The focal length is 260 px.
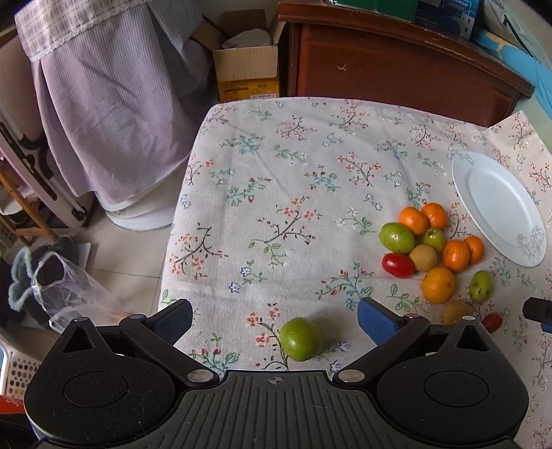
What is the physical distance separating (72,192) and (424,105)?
850 millimetres

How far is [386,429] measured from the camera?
0.040m

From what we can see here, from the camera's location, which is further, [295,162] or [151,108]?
[151,108]

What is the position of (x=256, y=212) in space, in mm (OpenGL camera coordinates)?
(-21, 26, -254)

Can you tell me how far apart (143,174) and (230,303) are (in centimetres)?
41.7

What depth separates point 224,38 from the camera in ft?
1.771

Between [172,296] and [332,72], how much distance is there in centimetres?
36.2

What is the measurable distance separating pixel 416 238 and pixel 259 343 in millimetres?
177

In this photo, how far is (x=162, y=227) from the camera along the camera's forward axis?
626 millimetres

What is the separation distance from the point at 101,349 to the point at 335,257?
200 mm

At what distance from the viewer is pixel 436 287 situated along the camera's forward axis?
0.622ft

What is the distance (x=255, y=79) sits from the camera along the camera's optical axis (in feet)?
1.486

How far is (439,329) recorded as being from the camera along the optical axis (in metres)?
0.082

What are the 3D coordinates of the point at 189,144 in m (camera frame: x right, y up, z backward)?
(-0.182, 0.196, -0.490)

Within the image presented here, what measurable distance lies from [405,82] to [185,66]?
383 mm

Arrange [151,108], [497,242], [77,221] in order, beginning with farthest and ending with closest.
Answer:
1. [77,221]
2. [151,108]
3. [497,242]

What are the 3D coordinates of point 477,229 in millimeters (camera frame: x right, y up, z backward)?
(249, 11, -249)

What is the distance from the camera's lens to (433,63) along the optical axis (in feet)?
0.899

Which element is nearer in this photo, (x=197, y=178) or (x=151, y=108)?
(x=197, y=178)

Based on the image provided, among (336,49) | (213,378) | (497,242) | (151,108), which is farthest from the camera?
(151,108)

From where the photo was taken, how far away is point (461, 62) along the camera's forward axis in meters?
0.256

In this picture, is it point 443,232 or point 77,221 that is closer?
point 443,232

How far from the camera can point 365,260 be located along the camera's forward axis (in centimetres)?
22.8
